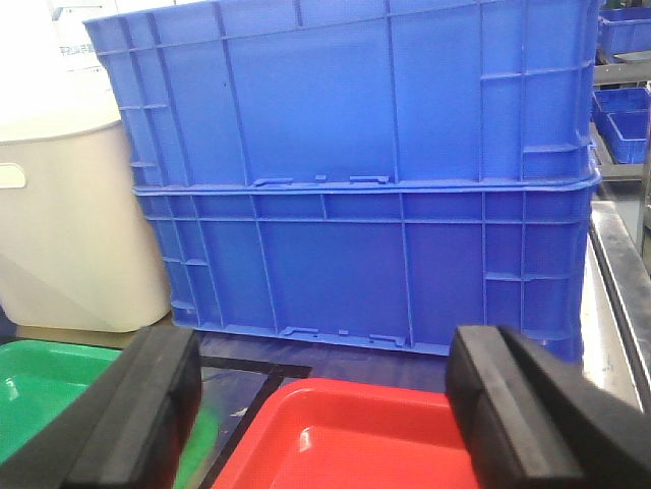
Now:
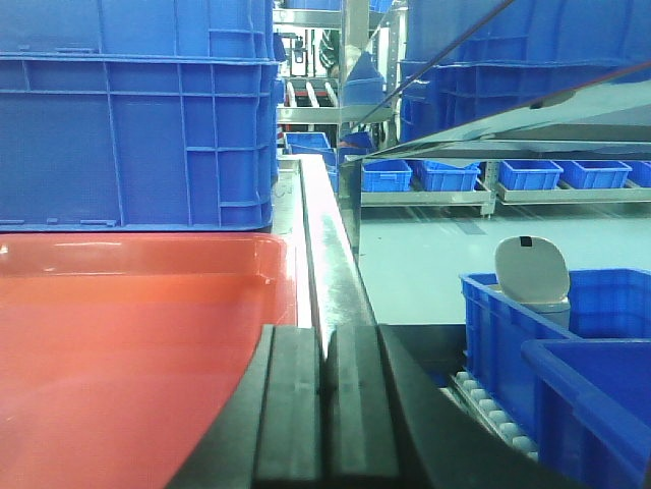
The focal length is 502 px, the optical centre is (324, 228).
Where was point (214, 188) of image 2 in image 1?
[516, 318]
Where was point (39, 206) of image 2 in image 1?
[332, 319]
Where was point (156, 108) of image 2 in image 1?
[453, 235]
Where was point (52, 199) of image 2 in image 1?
[344, 314]
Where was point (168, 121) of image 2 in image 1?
[466, 248]
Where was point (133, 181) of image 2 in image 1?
[424, 304]
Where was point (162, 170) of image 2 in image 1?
[455, 295]
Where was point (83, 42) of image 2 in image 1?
[379, 171]
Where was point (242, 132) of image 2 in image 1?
[556, 260]
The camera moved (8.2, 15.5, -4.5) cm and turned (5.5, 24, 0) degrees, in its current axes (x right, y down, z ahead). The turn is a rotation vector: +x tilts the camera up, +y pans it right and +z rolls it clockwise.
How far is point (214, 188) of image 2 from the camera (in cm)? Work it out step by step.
Same point in image 1: (516, 318)
Lens distortion: small
Corrected for the turn = (516, 318) rotated by (-5.5, -24, 0) degrees = (299, 362)
Shift in y = 362 - 188 = 174 px
Pixels from centre = 362 - 228 = 134 px
Depth = (focal length * move down - pixels from centre * move ahead) / shift = (502 * 15.5 - 134 * (-4.5)) / 174 = (7781 - (-603)) / 174 = 8384 / 174 = 48.2 cm
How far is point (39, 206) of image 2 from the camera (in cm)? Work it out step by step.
Same point in image 1: (332, 319)
Lens distortion: small
Corrected for the turn = (332, 319) rotated by (-5.5, -24, 0) degrees = (107, 381)
Shift in y = 381 - 206 = 175 px
Pixels from centre = 381 - 228 = 153 px
Depth = (focal length * move down - pixels from centre * move ahead) / shift = (502 * 15.5 - 153 * (-4.5)) / 175 = (7781 - (-688.5)) / 175 = 8469.5 / 175 = 48.4 cm
